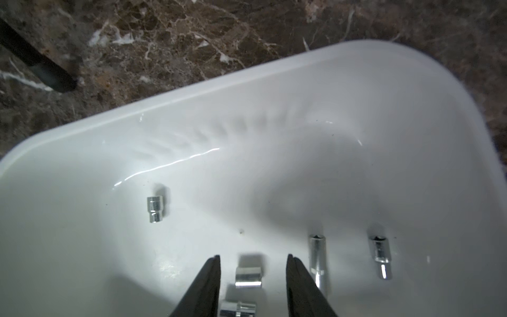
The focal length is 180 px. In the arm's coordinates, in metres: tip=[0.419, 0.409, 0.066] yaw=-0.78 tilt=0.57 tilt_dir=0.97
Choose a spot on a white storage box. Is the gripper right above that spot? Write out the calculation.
White storage box: pixel (246, 109)
Where the gripper would land: (258, 238)
Gap right in the picture ≈ -0.005 m
Gap up in the picture ≈ 0.082 m
Picture right, in the arm's axes = (cos(yaw), sin(yaw)) = (cos(-0.78), sin(-0.78)) = (0.711, -0.703)
Picture up, in the arm's axes = (-sin(yaw), cos(yaw)) = (0.703, 0.711)
Move = gap right * picture right + gap up * picture up = -0.005 * (0.711, -0.703) + 0.082 * (0.703, 0.711) = (0.054, 0.062) m
Goal = tip + move = (0.419, 0.409) + (0.054, 0.062) = (0.473, 0.471) m
Distance to move = sqrt(0.054^2 + 0.062^2) = 0.082 m
Lined up (within 0.02 m)? 0.082 >= 0.02, so no
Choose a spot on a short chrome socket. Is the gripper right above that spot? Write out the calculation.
Short chrome socket: pixel (248, 277)
Where the gripper would land: (258, 238)
Gap right in the picture ≈ -0.008 m
Gap up in the picture ≈ -0.028 m
Picture right, in the arm's axes = (cos(yaw), sin(yaw)) = (cos(-0.78), sin(-0.78)) = (0.711, -0.703)
Picture up, in the arm's axes = (-sin(yaw), cos(yaw)) = (0.703, 0.711)
Move = gap right * picture right + gap up * picture up = -0.008 * (0.711, -0.703) + (-0.028) * (0.703, 0.711) = (-0.025, -0.014) m
Goal = tip + move = (0.419, 0.409) + (-0.025, -0.014) = (0.394, 0.395) m
Distance to move = sqrt((-0.025)^2 + (-0.014)^2) = 0.029 m
Lined up (within 0.02 m)? 0.029 >= 0.02, so no
